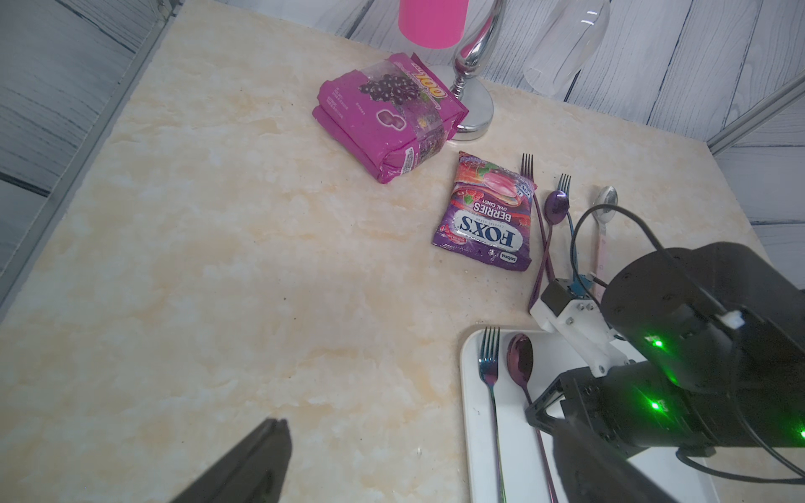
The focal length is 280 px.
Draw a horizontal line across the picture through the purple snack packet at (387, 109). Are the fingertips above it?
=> No.
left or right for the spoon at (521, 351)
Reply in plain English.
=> Relative to the gripper, the spoon at (521, 351) is on the right.
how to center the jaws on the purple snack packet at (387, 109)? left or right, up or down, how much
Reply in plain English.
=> To center the purple snack packet at (387, 109) on the tool axis, the gripper moves 26 mm to the left and 87 mm up.
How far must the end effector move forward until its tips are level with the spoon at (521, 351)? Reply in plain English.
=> For the fingertips to be even with the spoon at (521, 351), the arm must advance 172 mm.
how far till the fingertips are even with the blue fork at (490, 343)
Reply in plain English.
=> In the pointing direction, the distance still to close between the jaws and the blue fork at (490, 343) is 181 mm.
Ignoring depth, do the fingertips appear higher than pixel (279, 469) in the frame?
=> Yes.
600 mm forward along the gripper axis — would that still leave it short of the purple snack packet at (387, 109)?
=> No.
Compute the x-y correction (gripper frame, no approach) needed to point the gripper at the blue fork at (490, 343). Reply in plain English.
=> Aligning the claw with the blue fork at (490, 343) in the gripper's frame takes 92 mm to the right and 133 mm down.
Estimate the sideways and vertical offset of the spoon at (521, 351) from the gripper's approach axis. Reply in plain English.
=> The alignment correction needed for the spoon at (521, 351) in the gripper's frame is 124 mm to the right and 136 mm down.
